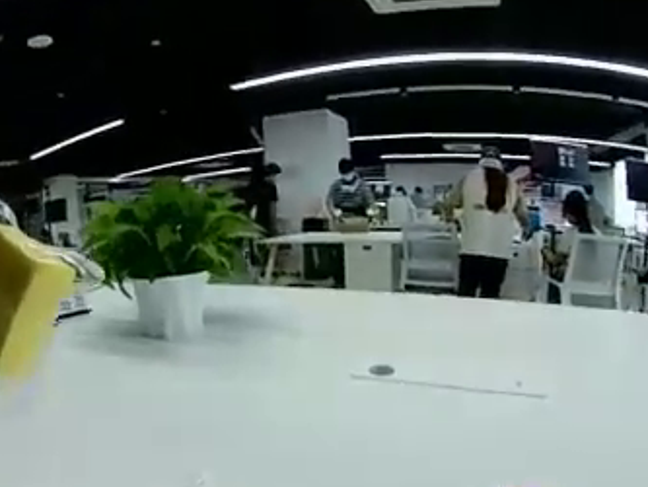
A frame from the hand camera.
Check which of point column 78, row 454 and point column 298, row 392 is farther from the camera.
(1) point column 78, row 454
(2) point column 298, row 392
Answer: (2)
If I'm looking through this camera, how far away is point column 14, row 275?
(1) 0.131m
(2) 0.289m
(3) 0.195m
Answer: (3)
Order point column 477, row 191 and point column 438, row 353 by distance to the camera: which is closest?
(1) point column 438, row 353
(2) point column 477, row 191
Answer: (1)
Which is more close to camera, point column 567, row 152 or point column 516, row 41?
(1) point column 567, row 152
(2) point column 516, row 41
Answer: (1)
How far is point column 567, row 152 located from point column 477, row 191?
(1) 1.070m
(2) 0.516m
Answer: (1)
